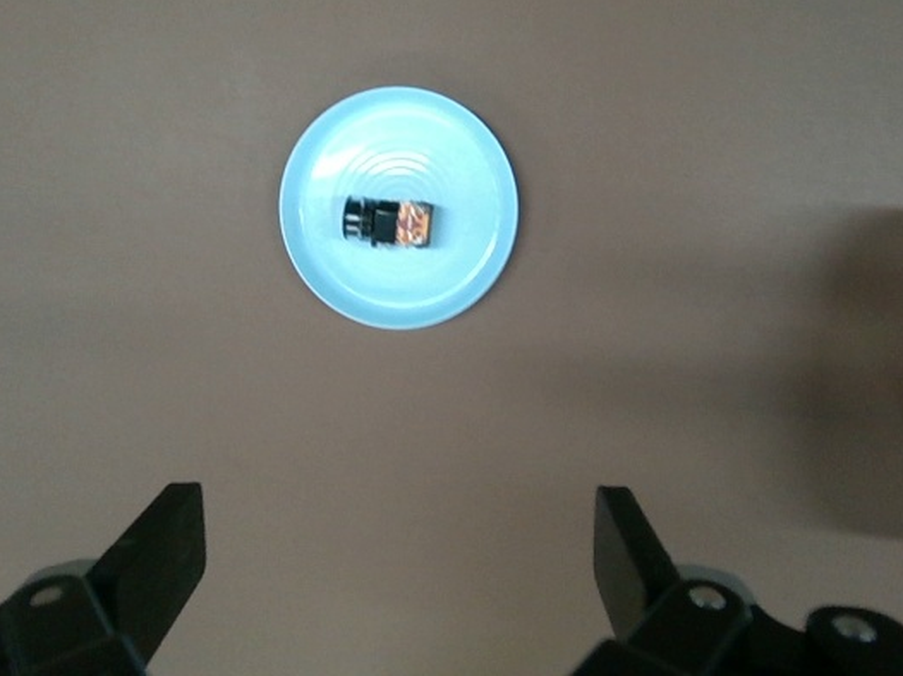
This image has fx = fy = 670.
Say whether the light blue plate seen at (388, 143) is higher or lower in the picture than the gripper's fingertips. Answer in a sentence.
The light blue plate seen at (388, 143) is higher in the picture.
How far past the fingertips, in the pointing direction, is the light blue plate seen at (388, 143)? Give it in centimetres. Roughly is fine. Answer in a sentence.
The remaining forward travel before the fingers are even with the light blue plate seen at (388, 143) is 37 cm.
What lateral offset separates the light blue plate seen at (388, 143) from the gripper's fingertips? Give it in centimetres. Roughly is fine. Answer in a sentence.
To line the gripper up with the light blue plate seen at (388, 143), it needs to move 3 cm to the left.
